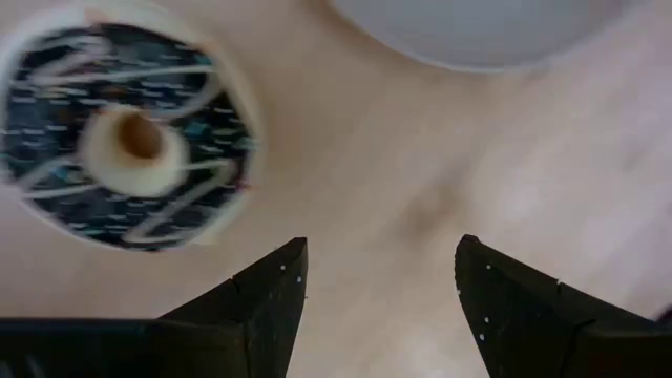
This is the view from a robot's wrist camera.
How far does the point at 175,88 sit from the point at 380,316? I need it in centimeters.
About 15.8 cm.

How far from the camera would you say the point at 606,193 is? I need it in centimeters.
About 20.1 cm.

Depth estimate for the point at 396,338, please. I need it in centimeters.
About 20.8 cm.

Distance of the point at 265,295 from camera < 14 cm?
Yep.

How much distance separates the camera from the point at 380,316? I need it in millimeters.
About 197 mm.

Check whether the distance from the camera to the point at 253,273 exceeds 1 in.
Yep.

